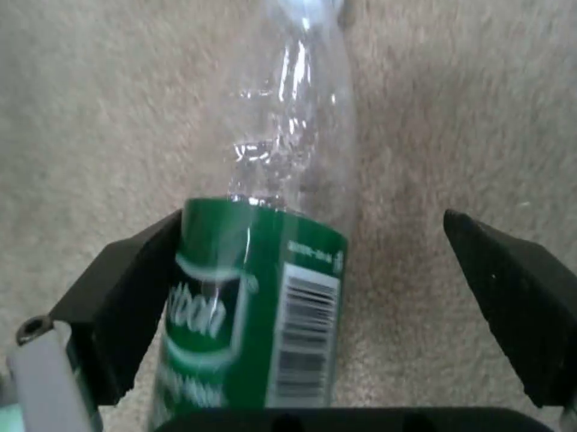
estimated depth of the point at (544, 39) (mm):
129
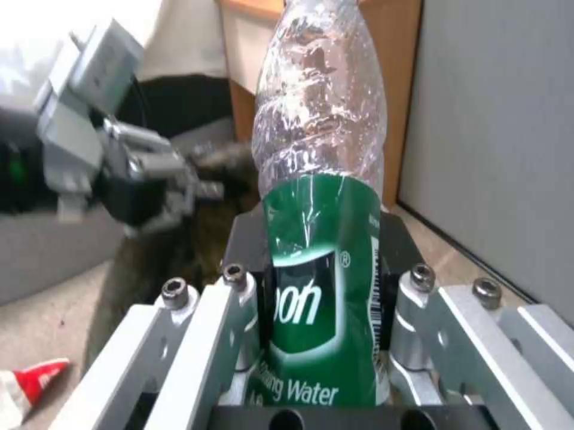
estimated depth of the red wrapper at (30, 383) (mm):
581
